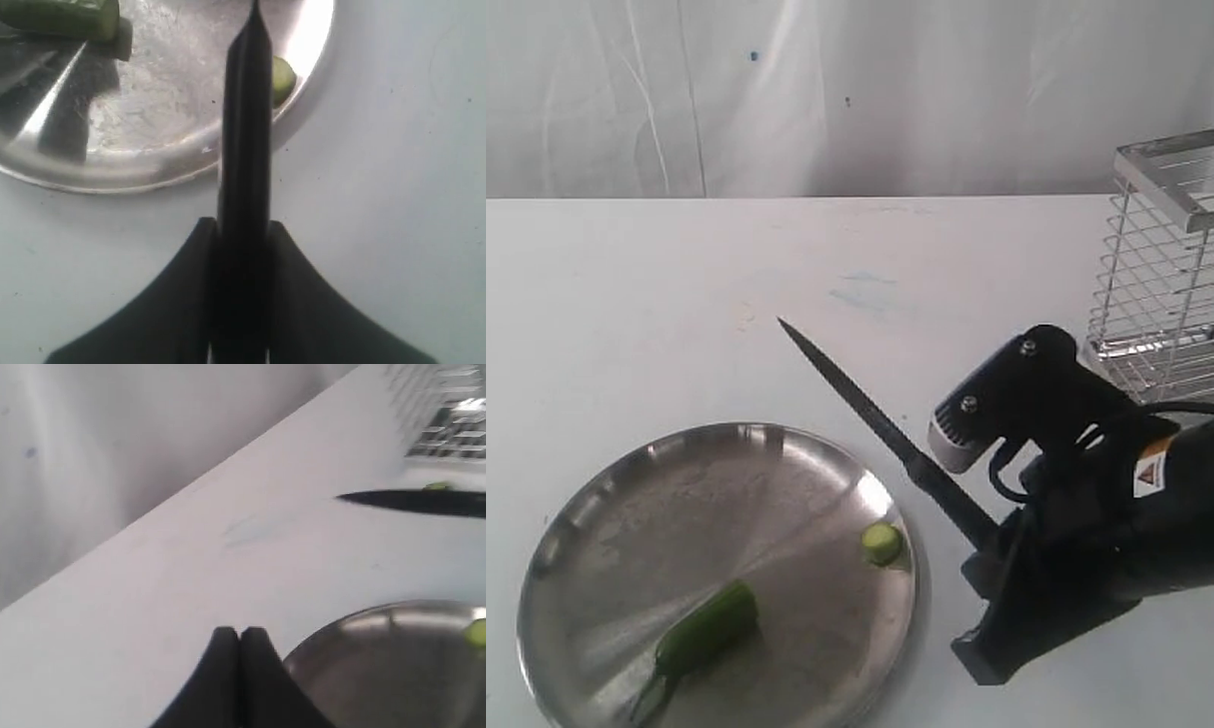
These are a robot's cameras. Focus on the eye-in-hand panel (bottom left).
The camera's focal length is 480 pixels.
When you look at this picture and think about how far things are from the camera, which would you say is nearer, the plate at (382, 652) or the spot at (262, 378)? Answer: the plate at (382, 652)
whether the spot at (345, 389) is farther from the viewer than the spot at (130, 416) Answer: yes
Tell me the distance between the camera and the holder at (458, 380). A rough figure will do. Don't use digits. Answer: seven hundred fifteen millimetres
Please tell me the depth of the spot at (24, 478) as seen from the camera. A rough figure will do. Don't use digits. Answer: six hundred seventy-four millimetres
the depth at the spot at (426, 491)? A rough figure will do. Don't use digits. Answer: five hundred thirty-one millimetres
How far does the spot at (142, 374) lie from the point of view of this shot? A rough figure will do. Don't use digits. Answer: seven hundred twelve millimetres
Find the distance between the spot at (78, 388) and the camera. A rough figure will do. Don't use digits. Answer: six hundred sixty-nine millimetres
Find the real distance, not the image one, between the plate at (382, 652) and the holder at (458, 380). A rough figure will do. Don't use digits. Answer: five hundred six millimetres
